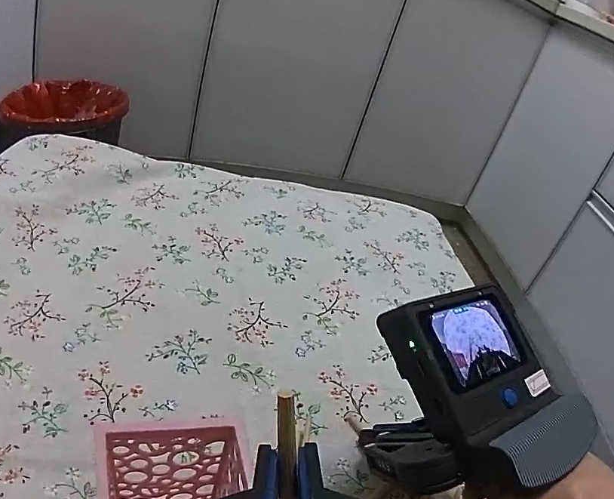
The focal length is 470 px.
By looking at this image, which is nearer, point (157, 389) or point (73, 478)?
point (73, 478)

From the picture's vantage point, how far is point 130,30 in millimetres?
886

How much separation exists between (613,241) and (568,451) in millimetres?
815

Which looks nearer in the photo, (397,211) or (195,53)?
(397,211)

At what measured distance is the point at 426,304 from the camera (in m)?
0.24

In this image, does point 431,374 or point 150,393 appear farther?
point 150,393

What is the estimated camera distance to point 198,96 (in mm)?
1021

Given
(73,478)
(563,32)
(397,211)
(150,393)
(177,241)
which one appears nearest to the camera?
(73,478)

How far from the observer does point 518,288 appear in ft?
3.60

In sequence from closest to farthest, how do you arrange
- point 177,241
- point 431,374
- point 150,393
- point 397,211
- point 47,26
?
point 431,374
point 150,393
point 177,241
point 397,211
point 47,26

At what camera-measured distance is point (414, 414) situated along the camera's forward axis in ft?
1.25

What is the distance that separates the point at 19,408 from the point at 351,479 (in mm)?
257

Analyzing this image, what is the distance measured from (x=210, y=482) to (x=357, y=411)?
158mm

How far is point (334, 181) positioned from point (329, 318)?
0.82 meters

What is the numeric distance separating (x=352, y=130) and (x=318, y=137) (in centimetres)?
8.7

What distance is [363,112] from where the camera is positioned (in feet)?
3.69

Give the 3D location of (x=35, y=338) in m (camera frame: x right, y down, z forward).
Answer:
(-0.223, 0.064, 0.331)

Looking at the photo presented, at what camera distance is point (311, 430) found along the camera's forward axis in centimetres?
34.2

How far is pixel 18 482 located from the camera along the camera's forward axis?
9.32 inches

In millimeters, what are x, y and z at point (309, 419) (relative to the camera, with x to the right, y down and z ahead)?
(3, 133, 350)

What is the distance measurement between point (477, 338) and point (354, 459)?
0.512ft

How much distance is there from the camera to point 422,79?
1.08 meters

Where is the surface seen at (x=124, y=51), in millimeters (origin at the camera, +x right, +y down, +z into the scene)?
(-389, -456, 912)
